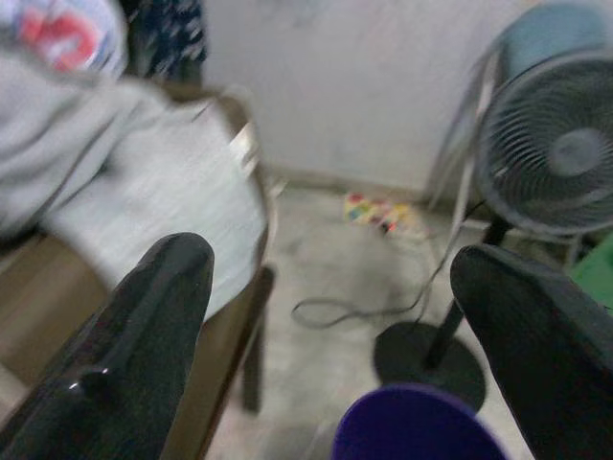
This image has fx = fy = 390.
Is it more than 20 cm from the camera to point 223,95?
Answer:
yep
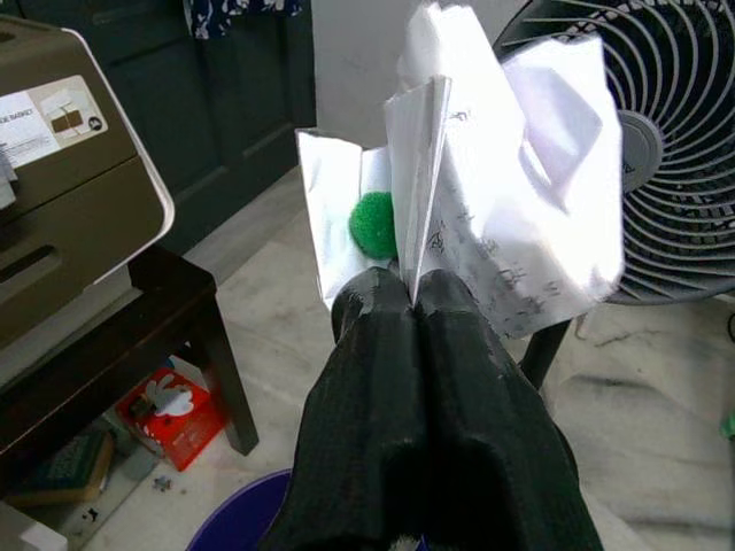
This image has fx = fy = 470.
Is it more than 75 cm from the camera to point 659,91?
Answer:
nope
